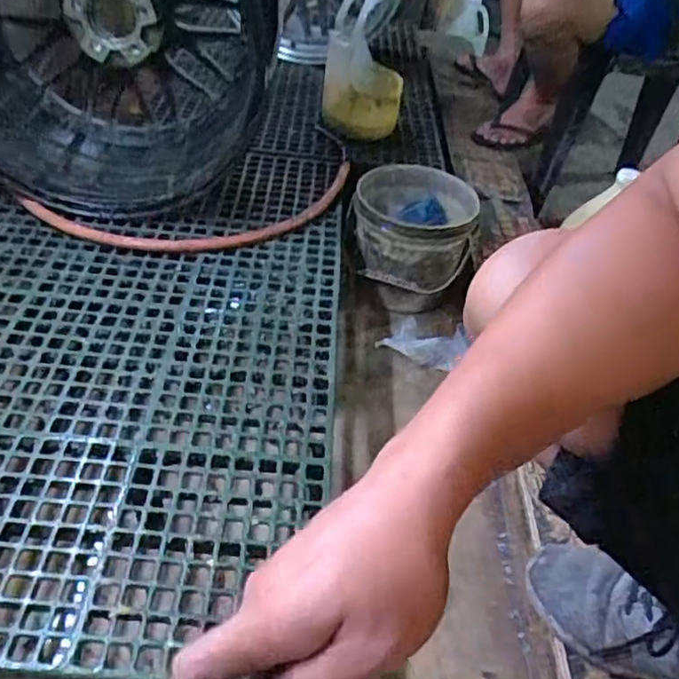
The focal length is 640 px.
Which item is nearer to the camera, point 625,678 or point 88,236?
point 625,678

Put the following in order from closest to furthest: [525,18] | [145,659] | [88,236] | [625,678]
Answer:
[145,659]
[625,678]
[88,236]
[525,18]

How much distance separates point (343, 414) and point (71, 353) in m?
0.391

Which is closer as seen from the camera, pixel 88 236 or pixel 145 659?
pixel 145 659

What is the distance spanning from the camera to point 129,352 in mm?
786

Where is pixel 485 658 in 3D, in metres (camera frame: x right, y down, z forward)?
(0.157, 0.342, 0.709)

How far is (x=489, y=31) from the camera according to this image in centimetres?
218.5

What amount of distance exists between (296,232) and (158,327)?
0.960 feet

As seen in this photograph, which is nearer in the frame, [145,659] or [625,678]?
[145,659]

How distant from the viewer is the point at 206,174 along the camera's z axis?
0.982m

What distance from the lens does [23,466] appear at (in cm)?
64.8

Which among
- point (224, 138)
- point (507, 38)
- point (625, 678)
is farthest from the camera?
point (507, 38)

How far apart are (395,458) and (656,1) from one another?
130.6 centimetres

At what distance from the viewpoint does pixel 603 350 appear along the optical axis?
34.3 cm

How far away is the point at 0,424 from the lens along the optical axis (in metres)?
0.682

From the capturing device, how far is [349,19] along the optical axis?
47.30 inches

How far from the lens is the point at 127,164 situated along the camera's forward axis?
1.046m

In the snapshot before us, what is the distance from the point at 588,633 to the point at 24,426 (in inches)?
23.82

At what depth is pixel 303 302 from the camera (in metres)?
0.896

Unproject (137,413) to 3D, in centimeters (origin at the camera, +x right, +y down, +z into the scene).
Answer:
(-22.8, 8.3, 72.0)

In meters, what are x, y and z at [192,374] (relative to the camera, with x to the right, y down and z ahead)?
(-0.179, 0.042, 0.776)

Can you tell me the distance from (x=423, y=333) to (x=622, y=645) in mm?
577

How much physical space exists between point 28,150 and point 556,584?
3.060 feet
